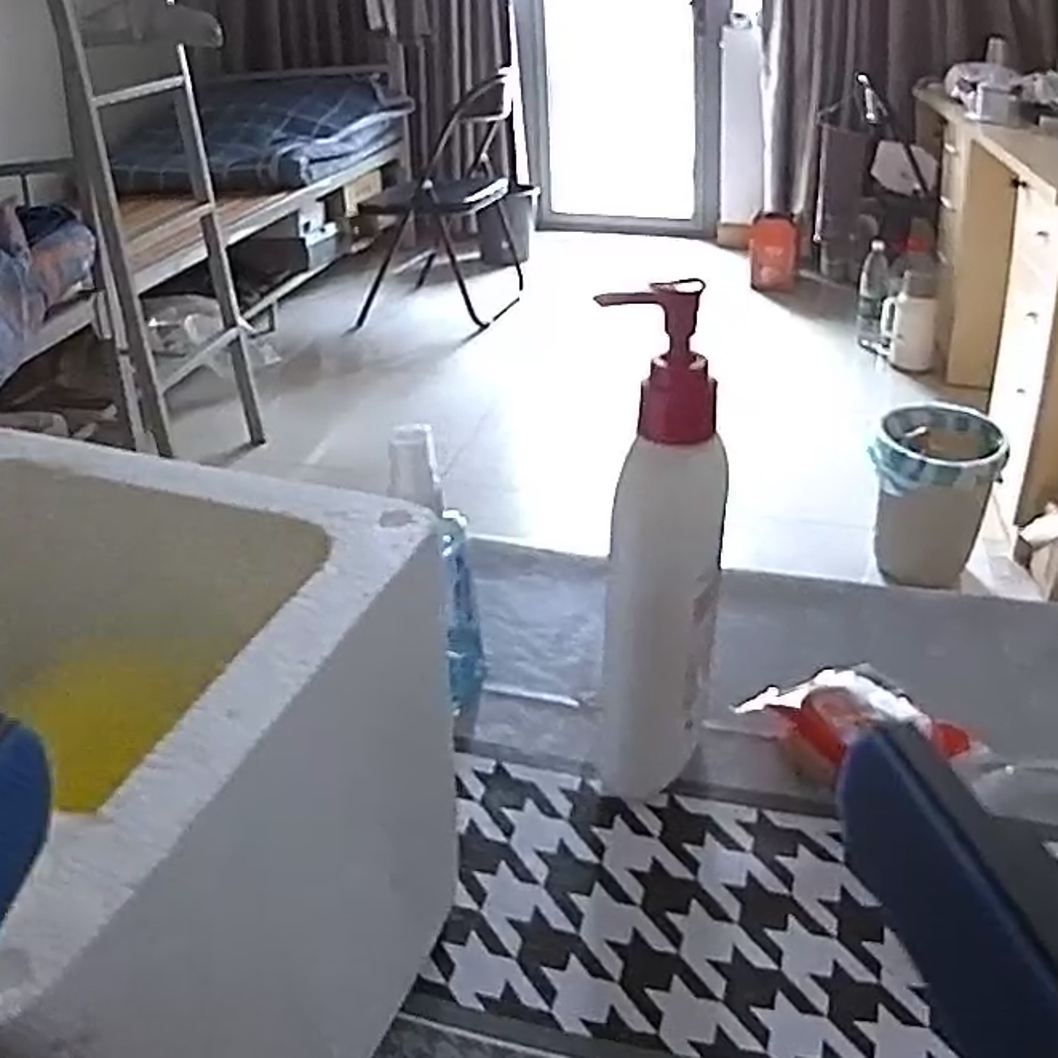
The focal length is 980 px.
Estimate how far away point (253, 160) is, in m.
3.033
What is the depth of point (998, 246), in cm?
217.2
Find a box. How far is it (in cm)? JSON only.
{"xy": [285, 879], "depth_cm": 19.9}
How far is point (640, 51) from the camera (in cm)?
360.5
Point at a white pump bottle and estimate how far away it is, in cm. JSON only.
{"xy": [660, 576], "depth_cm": 32.2}
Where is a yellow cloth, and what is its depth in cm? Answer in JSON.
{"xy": [101, 719], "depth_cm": 28.5}
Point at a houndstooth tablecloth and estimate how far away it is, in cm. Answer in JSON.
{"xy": [684, 927], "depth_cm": 30.8}
